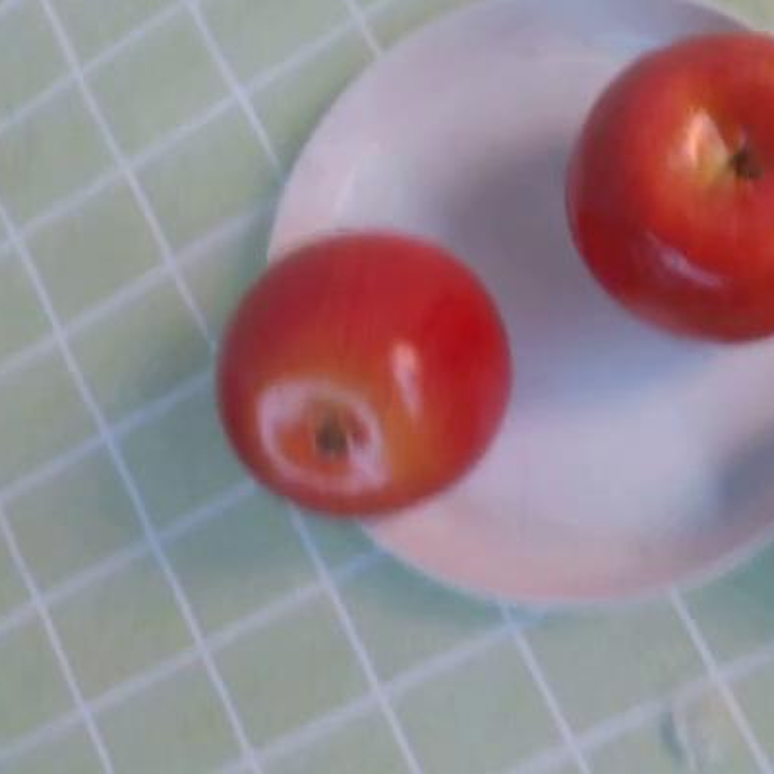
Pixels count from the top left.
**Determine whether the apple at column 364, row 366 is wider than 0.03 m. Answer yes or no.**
yes

